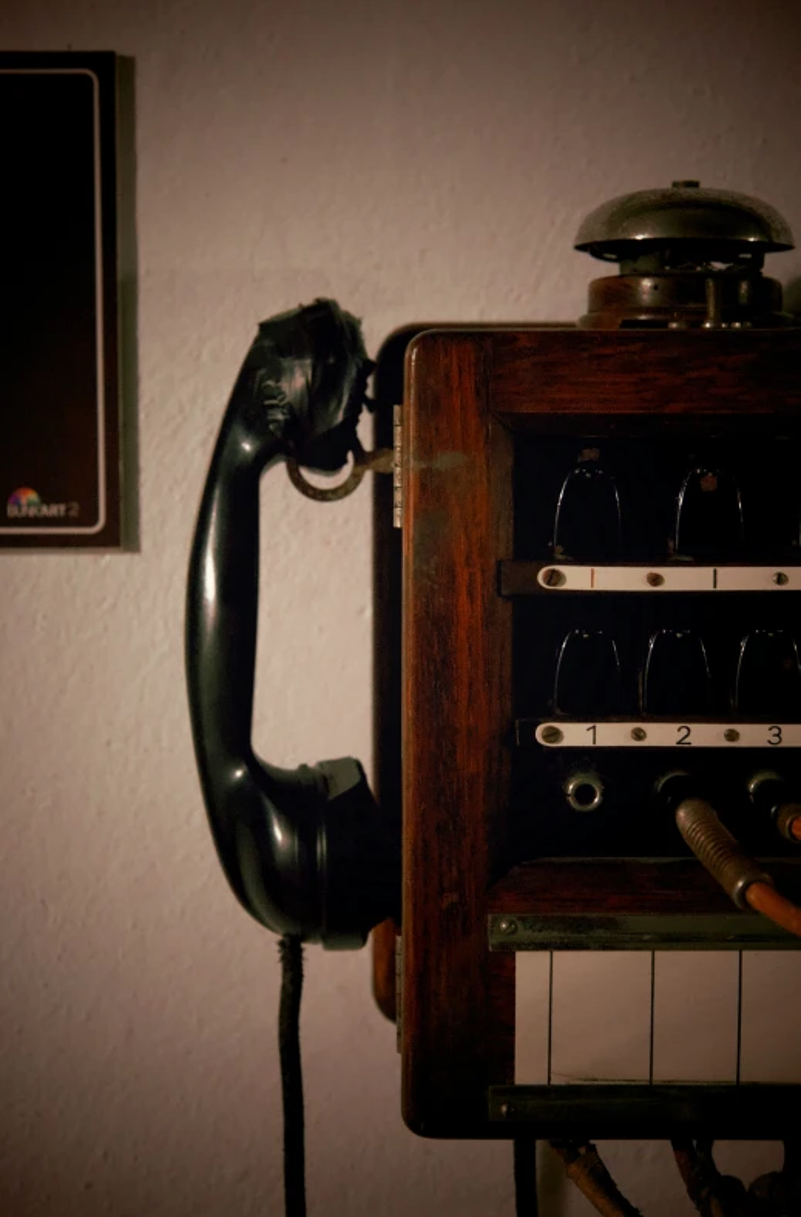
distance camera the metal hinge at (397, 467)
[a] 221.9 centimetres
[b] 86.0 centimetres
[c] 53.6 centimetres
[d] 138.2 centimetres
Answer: [c] 53.6 centimetres
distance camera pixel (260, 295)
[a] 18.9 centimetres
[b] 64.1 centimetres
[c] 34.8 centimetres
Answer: [b] 64.1 centimetres
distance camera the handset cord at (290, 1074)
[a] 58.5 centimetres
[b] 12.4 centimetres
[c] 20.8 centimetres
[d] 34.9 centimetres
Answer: [a] 58.5 centimetres
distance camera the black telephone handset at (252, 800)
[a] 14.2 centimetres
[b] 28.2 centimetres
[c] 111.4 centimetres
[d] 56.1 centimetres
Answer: [d] 56.1 centimetres
